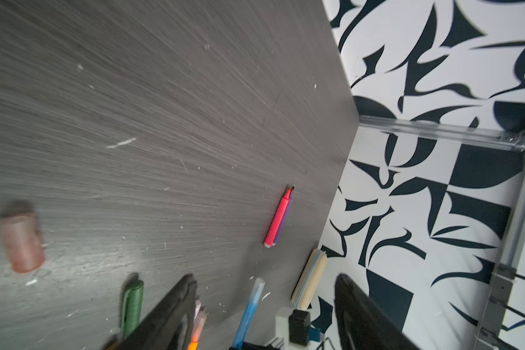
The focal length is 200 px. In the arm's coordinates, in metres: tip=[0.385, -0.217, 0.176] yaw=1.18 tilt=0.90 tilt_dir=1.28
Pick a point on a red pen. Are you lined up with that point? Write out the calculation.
Red pen: pixel (281, 210)
Going straight down, the gripper lands at: (125, 187)
Gap right in the picture: about 0.249 m
Gap up in the picture: about -0.142 m
Picture right, in the arm's axes = (cos(yaw), sin(yaw)) = (cos(1.18), sin(1.18)) = (0.381, 0.925)
Picture up, in the arm's axes = (-sin(yaw), cos(yaw)) = (-0.925, 0.381)
Move = gap right * picture right + gap up * picture up = 0.249 * (0.381, 0.925) + (-0.142) * (-0.925, 0.381) = (0.226, 0.176) m
Target = tip + move = (0.385, -0.217) + (0.226, 0.176) = (0.611, -0.041) m
Length of the move = sqrt(0.226^2 + 0.176^2) = 0.286 m
Lined up (within 0.02 m)? 0.286 >= 0.02, so no
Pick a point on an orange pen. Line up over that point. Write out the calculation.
Orange pen: pixel (201, 318)
Going straight down, the gripper lands at: (125, 187)
Gap right in the picture: about 0.049 m
Gap up in the picture: about -0.220 m
Picture right, in the arm's axes = (cos(yaw), sin(yaw)) = (cos(1.18), sin(1.18)) = (0.381, 0.925)
Picture up, in the arm's axes = (-sin(yaw), cos(yaw)) = (-0.925, 0.381)
Move = gap right * picture right + gap up * picture up = 0.049 * (0.381, 0.925) + (-0.220) * (-0.925, 0.381) = (0.222, -0.038) m
Target = tip + move = (0.385, -0.217) + (0.222, -0.038) = (0.607, -0.255) m
Length of the move = sqrt(0.222^2 + (-0.038)^2) = 0.225 m
Lined up already (within 0.02 m)? 0.225 >= 0.02, so no
